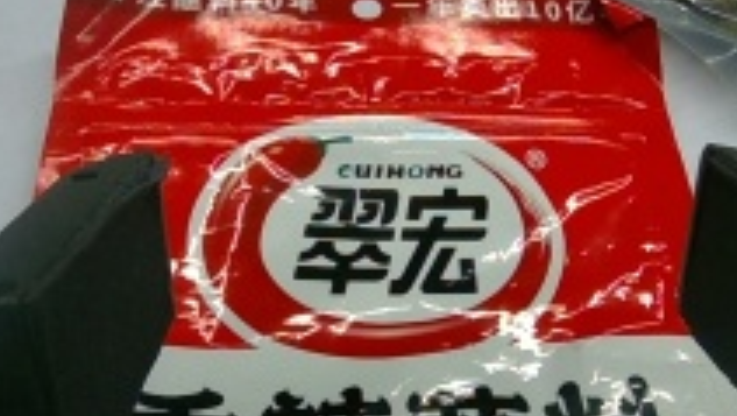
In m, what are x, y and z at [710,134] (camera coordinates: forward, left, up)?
(0.209, -0.095, 0.020)

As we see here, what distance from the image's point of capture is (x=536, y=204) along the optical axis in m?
0.182

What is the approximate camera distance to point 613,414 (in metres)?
0.151

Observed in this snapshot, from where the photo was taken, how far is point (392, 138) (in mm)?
187

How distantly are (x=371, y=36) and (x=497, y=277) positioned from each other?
0.073m

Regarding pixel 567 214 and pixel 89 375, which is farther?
pixel 567 214

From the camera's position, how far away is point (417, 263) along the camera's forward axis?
0.564ft

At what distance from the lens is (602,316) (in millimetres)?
167

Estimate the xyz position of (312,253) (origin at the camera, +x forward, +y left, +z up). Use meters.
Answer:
(0.170, 0.012, -0.010)

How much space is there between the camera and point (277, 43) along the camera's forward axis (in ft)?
0.641

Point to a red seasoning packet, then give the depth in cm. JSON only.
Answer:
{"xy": [375, 337], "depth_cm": 16.0}

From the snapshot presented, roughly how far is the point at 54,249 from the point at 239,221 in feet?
0.305

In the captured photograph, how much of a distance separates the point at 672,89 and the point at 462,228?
0.088 metres

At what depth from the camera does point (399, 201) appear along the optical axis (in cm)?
17.9

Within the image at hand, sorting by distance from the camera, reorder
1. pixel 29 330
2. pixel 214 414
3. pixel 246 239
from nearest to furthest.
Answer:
pixel 29 330 → pixel 214 414 → pixel 246 239

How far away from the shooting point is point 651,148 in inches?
7.61

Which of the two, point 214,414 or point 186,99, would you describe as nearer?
point 214,414

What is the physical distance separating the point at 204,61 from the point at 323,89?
0.030m
